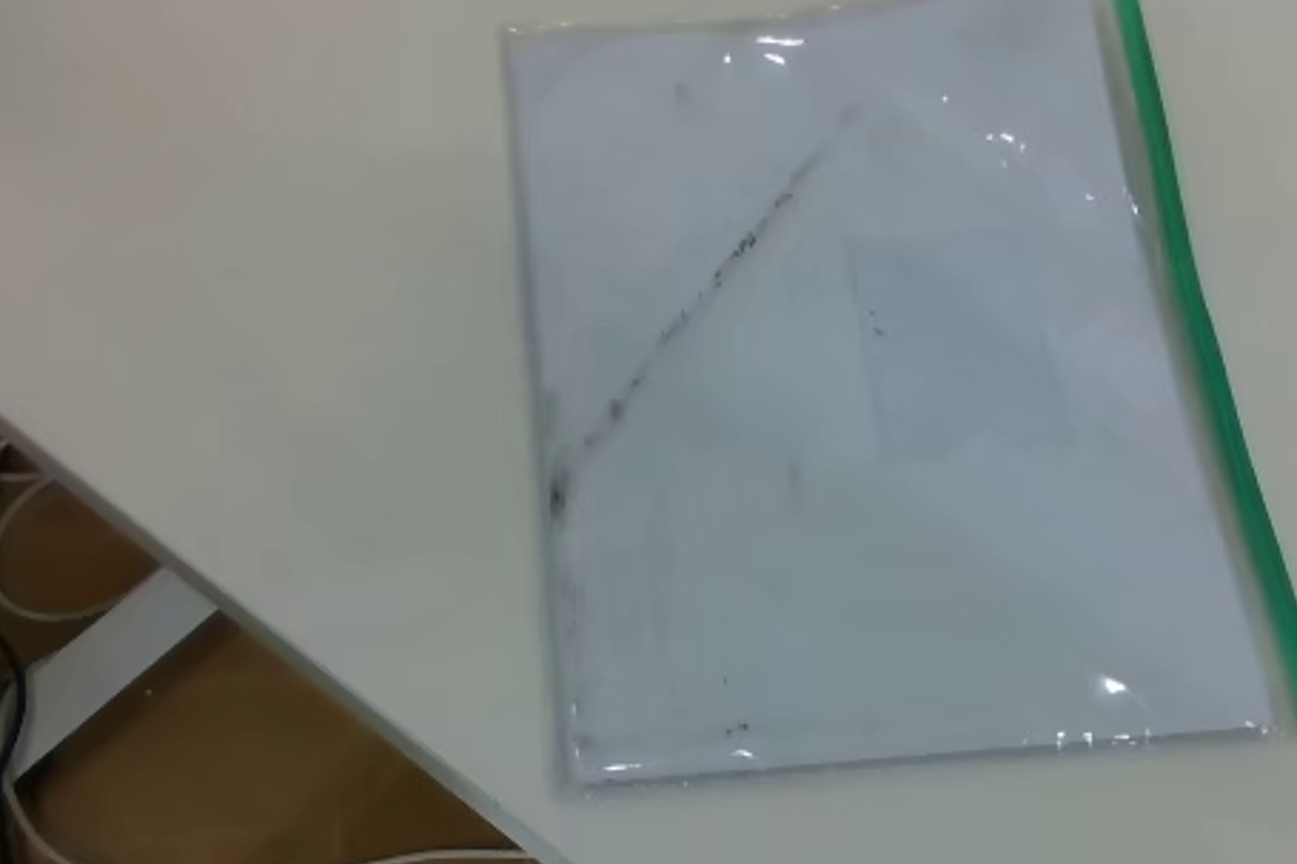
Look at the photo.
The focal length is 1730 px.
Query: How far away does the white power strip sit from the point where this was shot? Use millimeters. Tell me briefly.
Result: Around 1466 mm.
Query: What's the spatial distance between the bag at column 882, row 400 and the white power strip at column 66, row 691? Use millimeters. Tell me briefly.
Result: Roughly 1086 mm in a straight line.
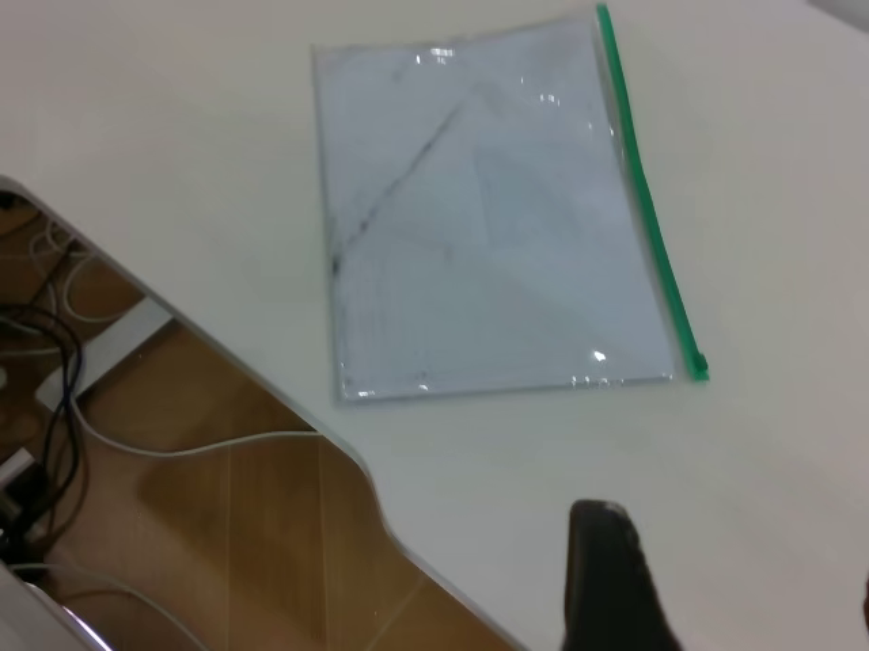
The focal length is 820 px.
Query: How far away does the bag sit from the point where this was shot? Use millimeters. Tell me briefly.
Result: Around 585 mm.
